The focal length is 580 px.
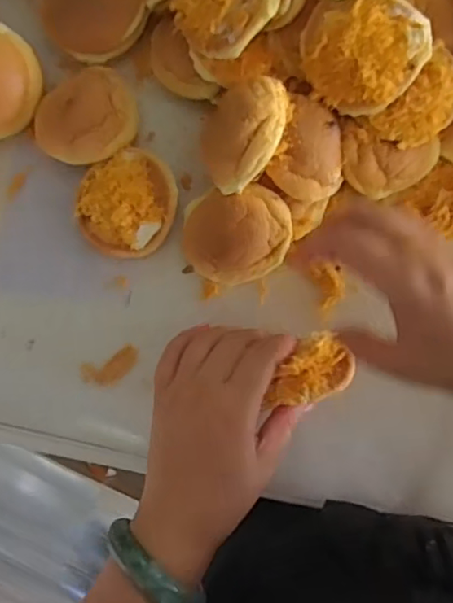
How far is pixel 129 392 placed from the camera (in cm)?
44.4

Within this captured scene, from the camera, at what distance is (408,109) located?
390mm

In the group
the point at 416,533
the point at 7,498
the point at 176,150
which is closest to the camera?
the point at 416,533

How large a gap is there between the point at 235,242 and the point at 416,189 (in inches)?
6.07

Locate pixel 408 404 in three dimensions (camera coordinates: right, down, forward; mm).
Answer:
(138, 77, 451)

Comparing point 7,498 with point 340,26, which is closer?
point 340,26

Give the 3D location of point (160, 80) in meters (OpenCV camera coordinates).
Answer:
(-0.053, -0.177, 0.450)

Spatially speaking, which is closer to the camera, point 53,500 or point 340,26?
point 340,26

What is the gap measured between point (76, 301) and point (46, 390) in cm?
7.1

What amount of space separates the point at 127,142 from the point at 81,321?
144 mm

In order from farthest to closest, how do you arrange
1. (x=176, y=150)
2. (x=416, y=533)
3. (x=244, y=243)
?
(x=176, y=150) > (x=244, y=243) > (x=416, y=533)

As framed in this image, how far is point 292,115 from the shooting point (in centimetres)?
38.9

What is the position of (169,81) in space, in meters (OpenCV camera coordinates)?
(-0.045, -0.174, 0.445)

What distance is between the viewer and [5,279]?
0.456 metres

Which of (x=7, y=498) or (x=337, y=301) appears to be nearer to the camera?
(x=337, y=301)

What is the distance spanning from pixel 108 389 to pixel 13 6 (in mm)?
328

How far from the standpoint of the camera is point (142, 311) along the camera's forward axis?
0.449 m

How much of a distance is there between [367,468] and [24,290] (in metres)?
0.296

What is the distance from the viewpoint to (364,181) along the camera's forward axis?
42.4cm

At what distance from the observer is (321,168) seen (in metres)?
0.401

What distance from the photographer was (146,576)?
328 mm

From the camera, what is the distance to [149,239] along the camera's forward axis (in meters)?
0.432

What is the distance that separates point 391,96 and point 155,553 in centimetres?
32.1
